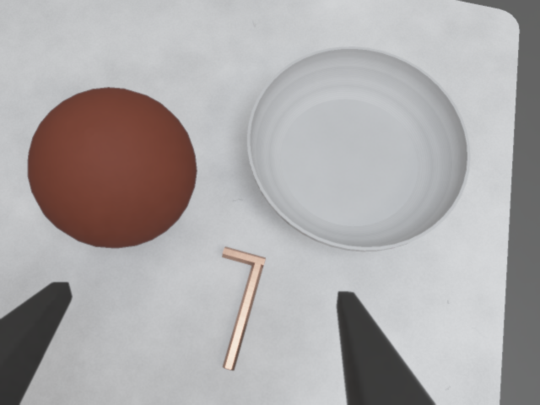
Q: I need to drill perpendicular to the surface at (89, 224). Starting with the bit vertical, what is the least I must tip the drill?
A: about 63°
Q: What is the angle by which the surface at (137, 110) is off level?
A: about 36°
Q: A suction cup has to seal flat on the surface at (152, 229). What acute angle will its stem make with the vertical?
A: about 83°
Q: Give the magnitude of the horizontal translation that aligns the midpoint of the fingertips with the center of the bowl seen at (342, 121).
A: about 10cm
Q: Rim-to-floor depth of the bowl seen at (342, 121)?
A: about 2cm
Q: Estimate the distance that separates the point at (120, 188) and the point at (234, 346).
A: about 9cm
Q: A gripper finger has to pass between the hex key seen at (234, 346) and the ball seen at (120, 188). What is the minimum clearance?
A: about 3cm
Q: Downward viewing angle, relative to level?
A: about 71°
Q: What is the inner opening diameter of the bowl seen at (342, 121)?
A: about 10cm
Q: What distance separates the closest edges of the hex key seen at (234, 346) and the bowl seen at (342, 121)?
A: about 2cm
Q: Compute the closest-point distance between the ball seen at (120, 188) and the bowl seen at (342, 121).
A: about 2cm
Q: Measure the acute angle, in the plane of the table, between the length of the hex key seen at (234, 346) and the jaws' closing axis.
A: about 77°
